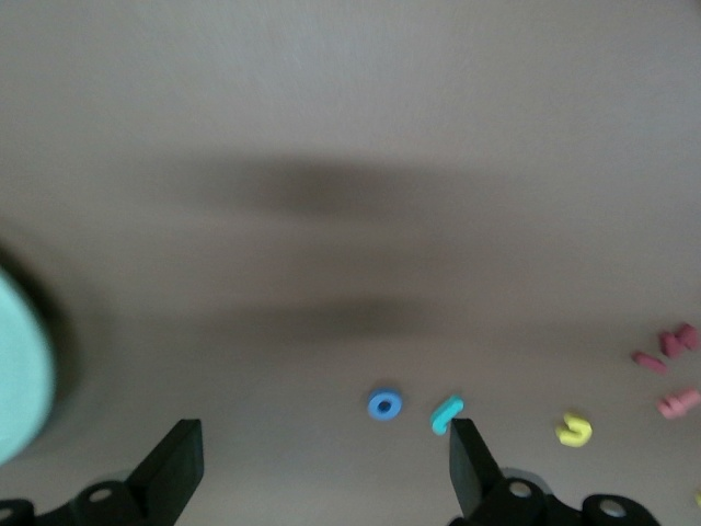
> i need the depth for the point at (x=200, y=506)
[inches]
13.8 inches
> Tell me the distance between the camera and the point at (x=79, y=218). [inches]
10.2 inches
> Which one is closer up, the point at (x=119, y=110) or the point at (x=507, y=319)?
The point at (x=119, y=110)
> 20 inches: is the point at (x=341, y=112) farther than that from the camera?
No
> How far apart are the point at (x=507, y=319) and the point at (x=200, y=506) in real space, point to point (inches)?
11.5 inches
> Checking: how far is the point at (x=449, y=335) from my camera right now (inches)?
12.3 inches
